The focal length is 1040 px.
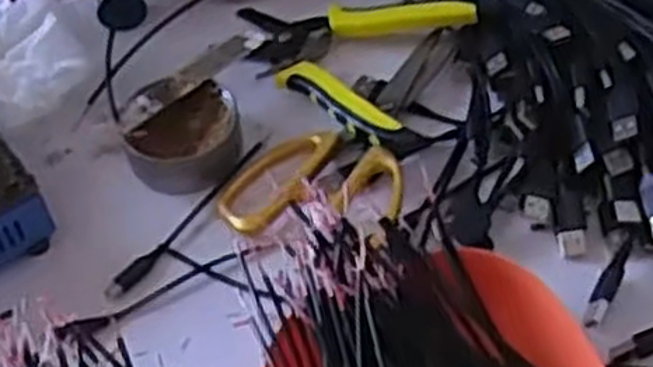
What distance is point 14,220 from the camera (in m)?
0.518

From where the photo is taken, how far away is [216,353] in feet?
1.628

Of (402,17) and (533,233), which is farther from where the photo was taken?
(402,17)

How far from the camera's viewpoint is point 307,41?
0.606m

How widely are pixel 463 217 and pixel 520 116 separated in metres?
0.060

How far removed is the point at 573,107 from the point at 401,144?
91 mm

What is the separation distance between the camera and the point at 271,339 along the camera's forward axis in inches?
18.11

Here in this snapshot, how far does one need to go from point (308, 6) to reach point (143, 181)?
151 millimetres

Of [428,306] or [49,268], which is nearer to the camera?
[428,306]

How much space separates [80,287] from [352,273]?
0.498ft

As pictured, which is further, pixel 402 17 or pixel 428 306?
pixel 402 17

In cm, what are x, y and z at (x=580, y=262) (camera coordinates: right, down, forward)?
(12.4, 3.8, 50.8)

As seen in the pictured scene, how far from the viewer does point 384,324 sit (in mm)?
443

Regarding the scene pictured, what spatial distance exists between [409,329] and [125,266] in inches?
6.38

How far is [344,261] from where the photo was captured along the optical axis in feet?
1.502

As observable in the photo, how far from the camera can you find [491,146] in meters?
0.548

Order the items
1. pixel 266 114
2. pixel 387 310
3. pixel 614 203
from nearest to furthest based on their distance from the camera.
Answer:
1. pixel 387 310
2. pixel 614 203
3. pixel 266 114

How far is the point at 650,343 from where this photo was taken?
46.7 cm

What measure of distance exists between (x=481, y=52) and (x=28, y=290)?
0.892ft

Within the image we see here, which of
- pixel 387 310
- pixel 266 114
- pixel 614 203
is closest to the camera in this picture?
pixel 387 310

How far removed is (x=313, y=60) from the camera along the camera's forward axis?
1.961ft

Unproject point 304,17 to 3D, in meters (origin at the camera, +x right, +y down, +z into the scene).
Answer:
(-0.013, -0.100, 0.625)

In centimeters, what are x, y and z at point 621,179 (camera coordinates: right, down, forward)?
(14.6, -0.2, 51.5)
